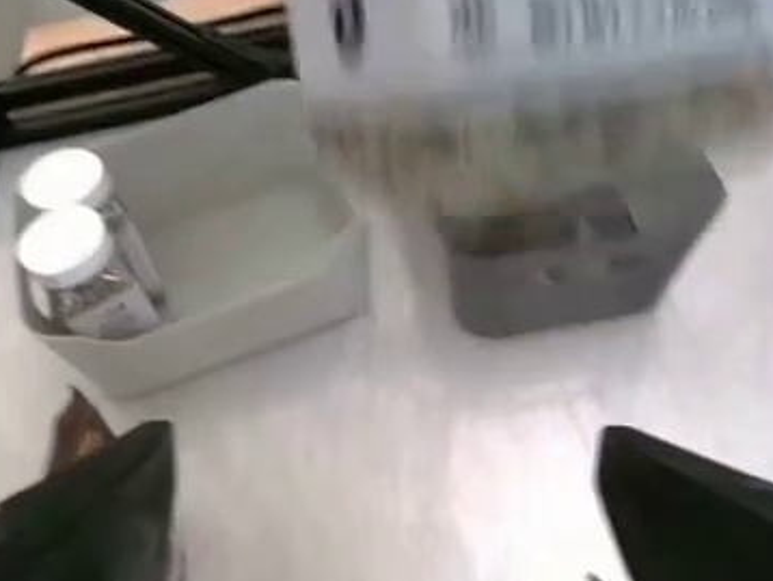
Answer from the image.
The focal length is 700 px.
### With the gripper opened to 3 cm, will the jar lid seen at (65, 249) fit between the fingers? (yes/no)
no

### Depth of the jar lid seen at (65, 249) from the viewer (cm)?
34 cm

